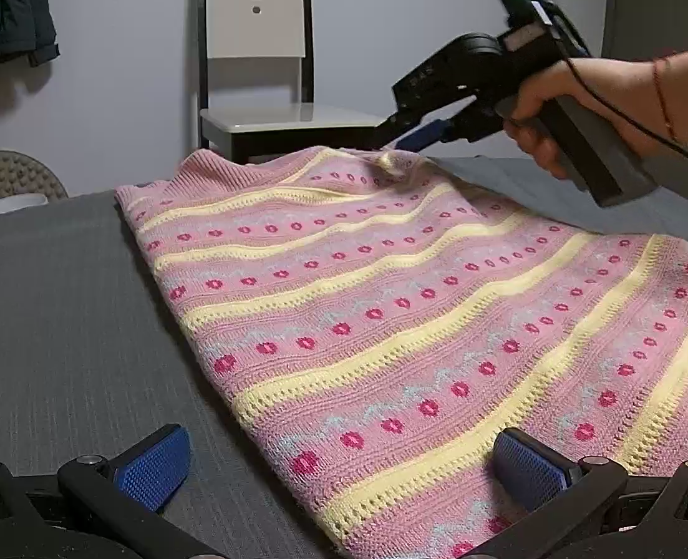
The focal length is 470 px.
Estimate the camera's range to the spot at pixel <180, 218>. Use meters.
about 0.295m
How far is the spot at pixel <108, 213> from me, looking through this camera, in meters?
about 0.348m
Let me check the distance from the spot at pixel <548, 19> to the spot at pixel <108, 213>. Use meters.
about 0.356m
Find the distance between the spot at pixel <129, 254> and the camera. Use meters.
about 0.295m
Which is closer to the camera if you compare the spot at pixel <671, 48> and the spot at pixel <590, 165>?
the spot at pixel <590, 165>
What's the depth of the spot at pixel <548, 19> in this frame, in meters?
about 0.256m
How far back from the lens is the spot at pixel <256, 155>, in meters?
about 1.070m
